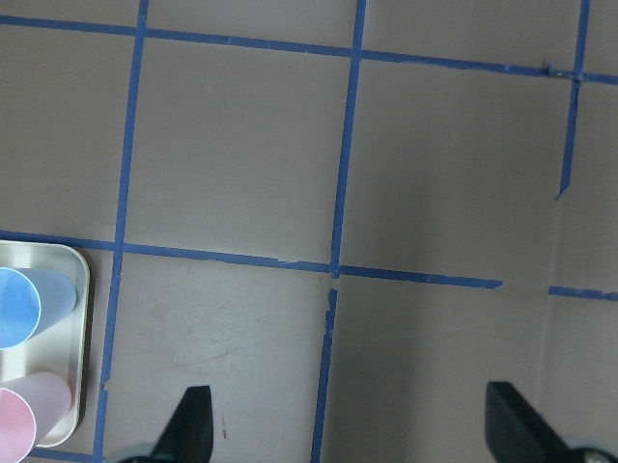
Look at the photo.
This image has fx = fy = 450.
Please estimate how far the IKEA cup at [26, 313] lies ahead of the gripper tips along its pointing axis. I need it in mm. 310
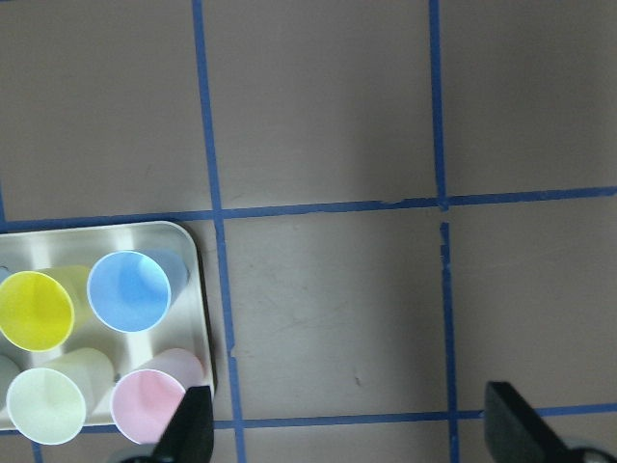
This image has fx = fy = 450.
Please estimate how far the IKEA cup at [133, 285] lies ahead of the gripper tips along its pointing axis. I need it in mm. 304
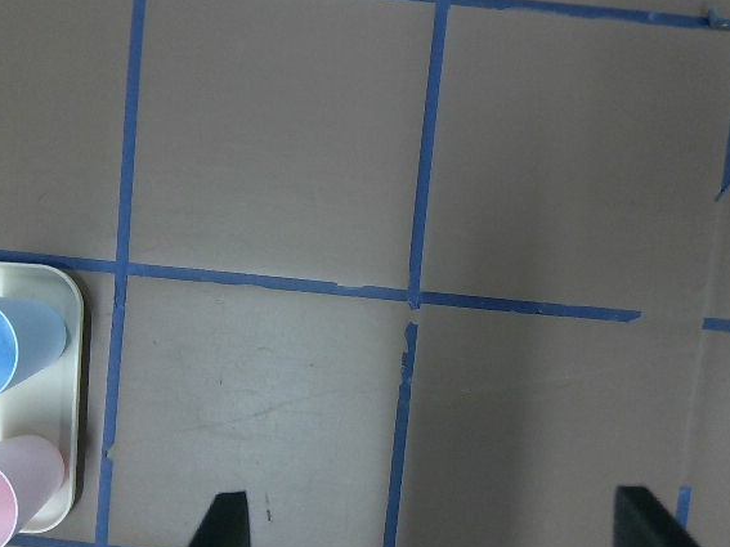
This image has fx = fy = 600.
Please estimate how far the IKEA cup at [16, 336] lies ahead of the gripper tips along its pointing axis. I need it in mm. 245
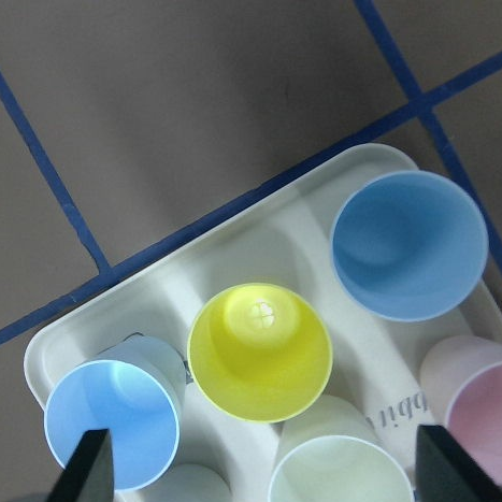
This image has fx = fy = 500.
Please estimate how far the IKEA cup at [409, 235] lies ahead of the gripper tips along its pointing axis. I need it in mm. 163
